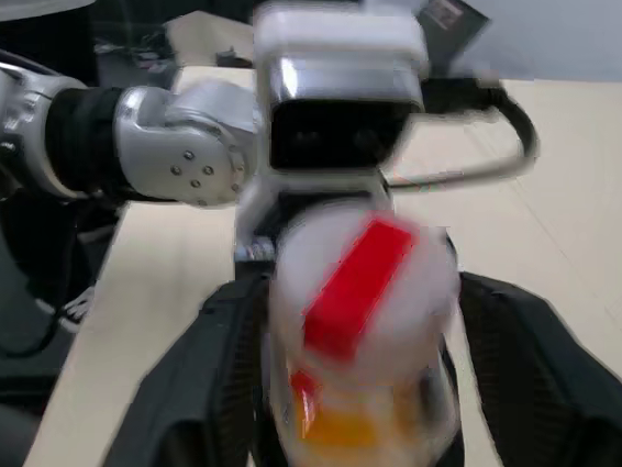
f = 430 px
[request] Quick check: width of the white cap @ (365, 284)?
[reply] Roughly 0.036m
